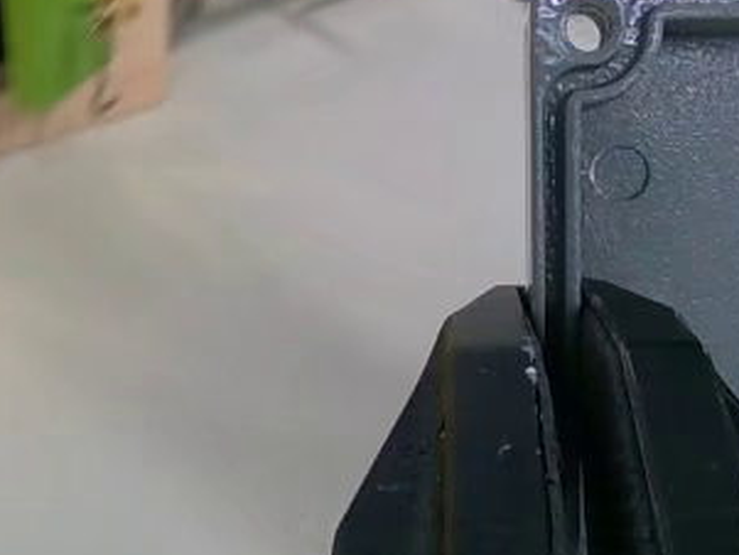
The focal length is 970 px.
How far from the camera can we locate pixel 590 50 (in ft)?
0.297

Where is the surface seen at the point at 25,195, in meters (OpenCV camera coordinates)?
(-0.113, -0.028, 0.330)

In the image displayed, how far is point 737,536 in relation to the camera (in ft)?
0.202

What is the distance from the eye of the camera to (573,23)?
90 millimetres

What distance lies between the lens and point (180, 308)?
0.303m

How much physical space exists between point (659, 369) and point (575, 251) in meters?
0.020

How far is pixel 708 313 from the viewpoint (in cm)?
10.5

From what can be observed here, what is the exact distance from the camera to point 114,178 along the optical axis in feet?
1.128

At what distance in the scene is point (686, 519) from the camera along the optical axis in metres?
0.062

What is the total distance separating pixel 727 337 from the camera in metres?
0.105

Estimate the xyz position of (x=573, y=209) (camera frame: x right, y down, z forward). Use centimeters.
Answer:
(2.0, -0.7, 9.2)

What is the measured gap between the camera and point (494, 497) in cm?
6.6

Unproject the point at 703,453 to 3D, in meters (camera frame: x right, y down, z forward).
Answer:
(0.024, 0.012, 0.067)
